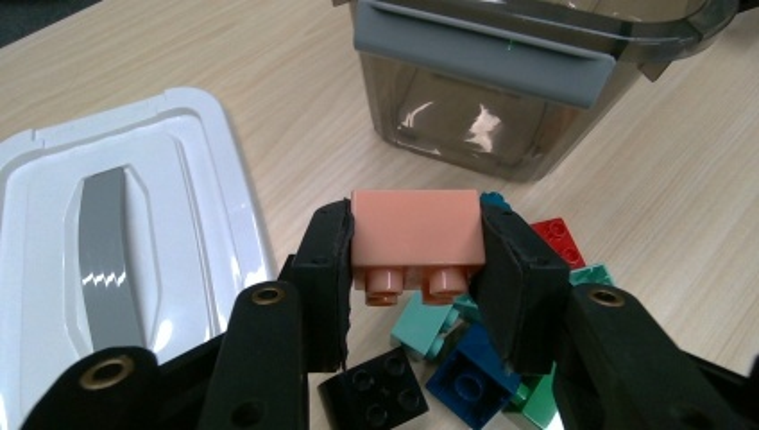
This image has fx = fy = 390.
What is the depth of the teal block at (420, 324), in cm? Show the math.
True size ≈ 2.3 cm
Edges: (402, 314), (443, 336)
Apparent size = sqrt((443 - 402)^2 + (336 - 314)^2) = 47 px
Distance from the camera = focal length * true size / apparent size = 390 * 2.3 / 47 = 19.1 cm
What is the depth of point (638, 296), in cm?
21.9
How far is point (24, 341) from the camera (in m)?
0.206
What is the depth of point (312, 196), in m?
0.253
